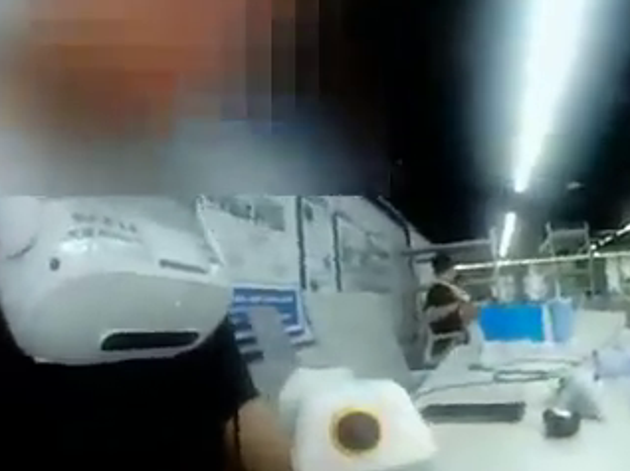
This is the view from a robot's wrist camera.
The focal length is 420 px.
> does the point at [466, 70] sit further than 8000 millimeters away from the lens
no
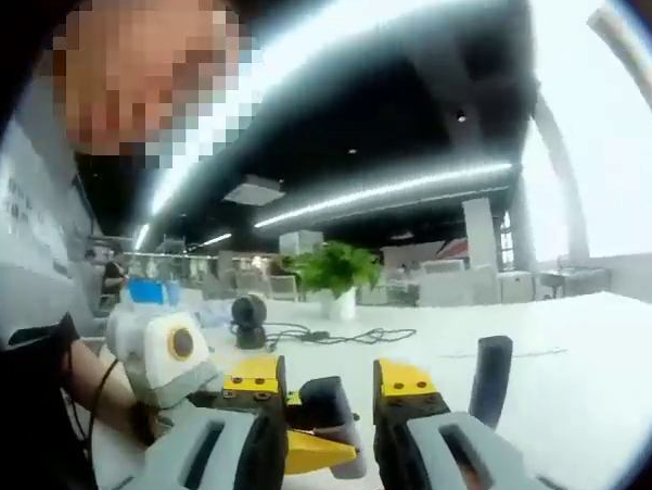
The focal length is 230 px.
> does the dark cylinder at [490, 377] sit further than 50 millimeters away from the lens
yes
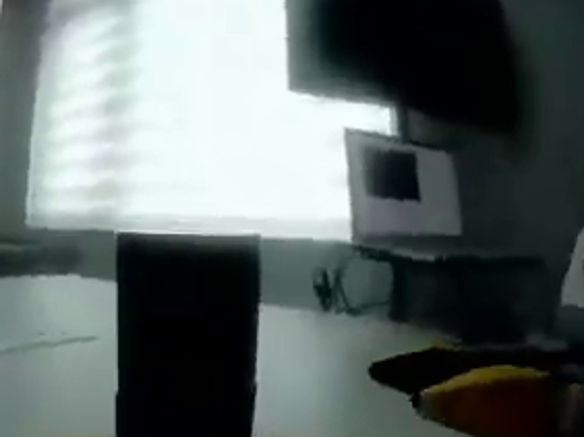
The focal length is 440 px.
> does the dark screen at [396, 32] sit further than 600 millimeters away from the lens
yes
